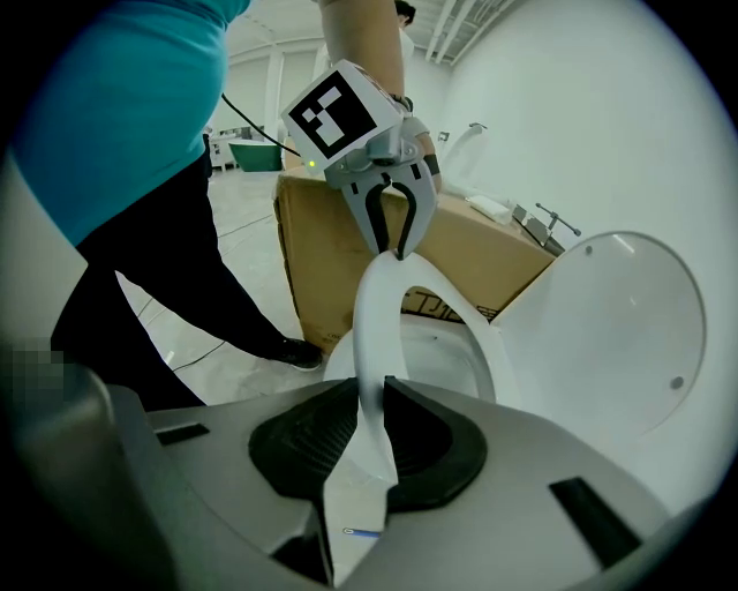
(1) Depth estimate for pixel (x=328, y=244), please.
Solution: 33.5 cm.
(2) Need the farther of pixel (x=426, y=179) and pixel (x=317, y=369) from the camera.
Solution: Pixel (x=317, y=369).
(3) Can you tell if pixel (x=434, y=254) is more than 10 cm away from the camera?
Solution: Yes.
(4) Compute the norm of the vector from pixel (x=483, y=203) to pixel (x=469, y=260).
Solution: 19.7 cm.
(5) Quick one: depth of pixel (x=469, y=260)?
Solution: 32.3 cm.
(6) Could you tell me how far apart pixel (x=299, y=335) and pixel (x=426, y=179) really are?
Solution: 78.3 cm.
